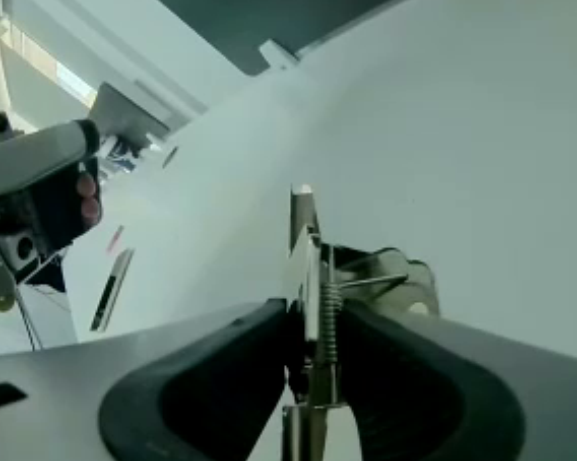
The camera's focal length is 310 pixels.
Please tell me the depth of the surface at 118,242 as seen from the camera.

Roughly 74.7 centimetres

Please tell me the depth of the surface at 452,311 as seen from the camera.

Roughly 16.7 centimetres

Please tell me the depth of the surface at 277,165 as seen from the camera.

Roughly 37.0 centimetres

